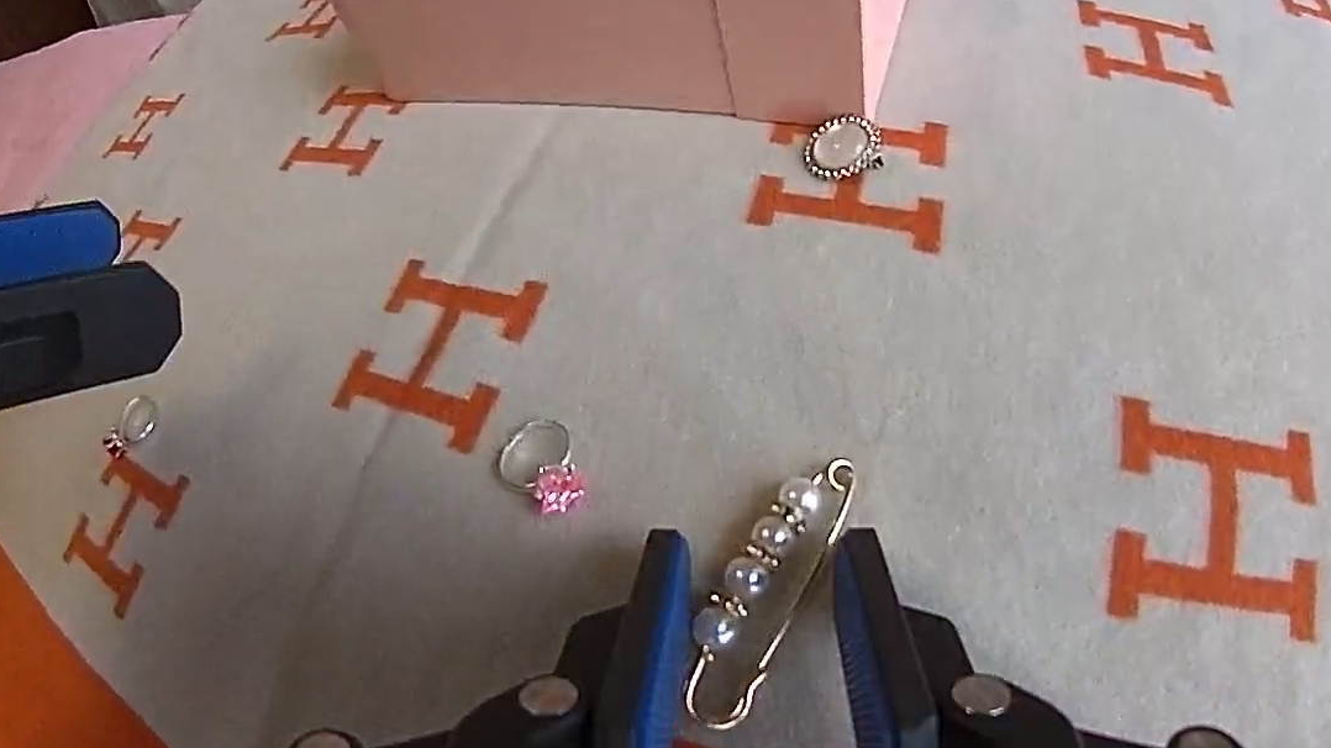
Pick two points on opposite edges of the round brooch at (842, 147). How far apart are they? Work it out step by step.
Real span: about 2.1 cm
Edges: (801, 161), (880, 135)
Apparent span = sqrt((880 - 801)^2 + (161 - 135)^2) = 83 px
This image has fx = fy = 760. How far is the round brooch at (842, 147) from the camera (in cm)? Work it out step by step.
Depth = focal length * real span / apparent span = 760 * 2.1 / 83 = 19.2 cm
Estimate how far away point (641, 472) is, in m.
0.146
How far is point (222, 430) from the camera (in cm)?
16.5
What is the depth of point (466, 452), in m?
0.153
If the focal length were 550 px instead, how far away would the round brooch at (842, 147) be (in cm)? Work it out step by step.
Depth = focal length * real span / apparent span = 550 * 2.1 / 83 = 13.9 cm
